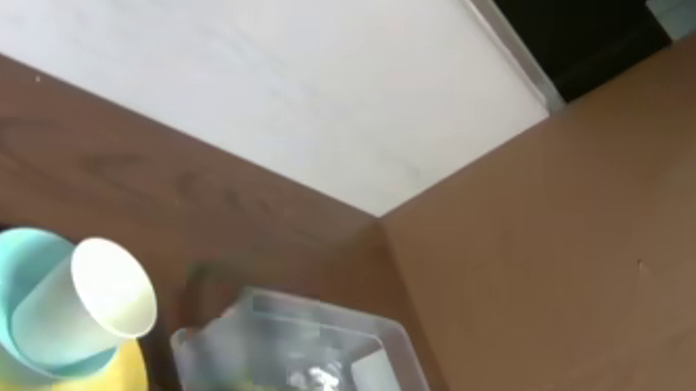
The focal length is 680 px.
(1) The cup at pixel column 70, row 291: more than 60 centimetres from the lens or not?
Solution: nope
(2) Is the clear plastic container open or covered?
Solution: It looks open, with things visible inside it.
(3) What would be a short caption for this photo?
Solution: Cups and a plastic container by brown panels
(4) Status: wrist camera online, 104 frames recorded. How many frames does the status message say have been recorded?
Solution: 104 frames
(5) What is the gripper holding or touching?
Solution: No gripper can be clearly made out in the photo, so I can't tell whether it is holding anything.
